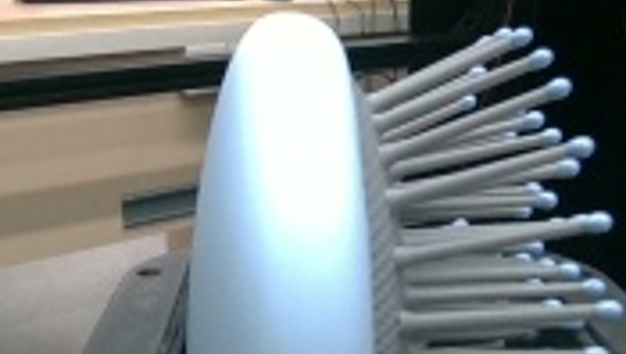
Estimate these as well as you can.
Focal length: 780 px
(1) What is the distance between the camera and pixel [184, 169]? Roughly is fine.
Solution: 147 centimetres
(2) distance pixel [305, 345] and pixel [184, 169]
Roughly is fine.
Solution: 142 centimetres
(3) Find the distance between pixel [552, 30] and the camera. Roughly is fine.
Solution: 141 centimetres
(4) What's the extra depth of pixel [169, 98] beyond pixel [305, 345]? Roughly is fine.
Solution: 133 centimetres
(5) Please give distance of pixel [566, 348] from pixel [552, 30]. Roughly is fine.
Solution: 140 centimetres
